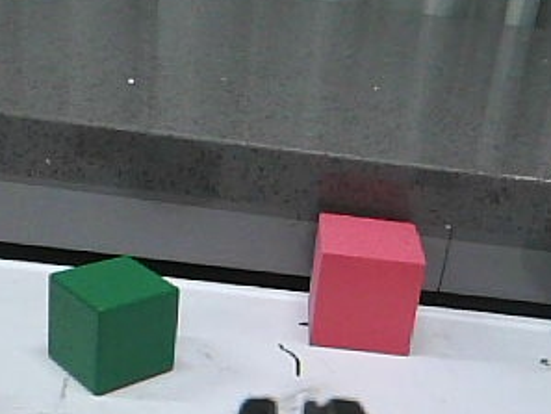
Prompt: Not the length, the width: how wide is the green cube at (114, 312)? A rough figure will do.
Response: 64 millimetres

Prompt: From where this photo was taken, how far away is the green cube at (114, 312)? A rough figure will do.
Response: 440 millimetres

